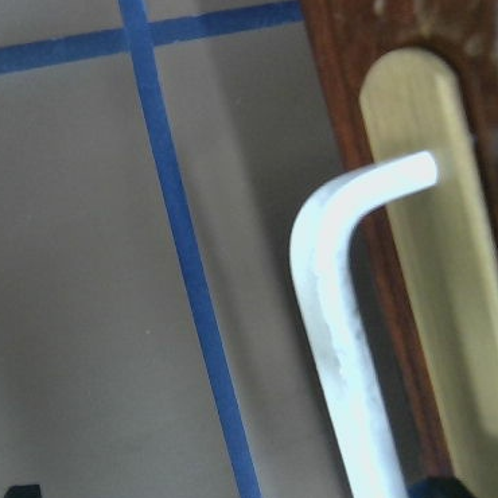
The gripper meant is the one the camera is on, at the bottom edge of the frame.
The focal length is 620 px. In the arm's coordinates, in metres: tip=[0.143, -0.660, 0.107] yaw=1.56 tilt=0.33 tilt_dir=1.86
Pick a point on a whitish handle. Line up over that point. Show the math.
Whitish handle: at (338, 337)
Going straight down, the gripper lands at: (130, 403)
Offset right in the image ≈ 0.011 m
Offset up in the image ≈ 0.044 m
Image right, in the arm's axes = (cos(yaw), sin(yaw)) = (cos(1.56), sin(1.56)) = (0.011, 1.000)
Image up, in the arm's axes = (-sin(yaw), cos(yaw)) = (-1.000, 0.011)
Move = offset right * image right + offset up * image up = 0.011 * (0.011, 1.000) + 0.044 * (-1.000, 0.011) = (-0.044, 0.011) m
New position = tip + move = (0.143, -0.660) + (-0.044, 0.011) = (0.099, -0.649) m
Length of the move = sqrt((-0.044)^2 + 0.011^2) = 0.045 m
Lined up before moving (within 0.02 m)? 0.045 >= 0.02, so no
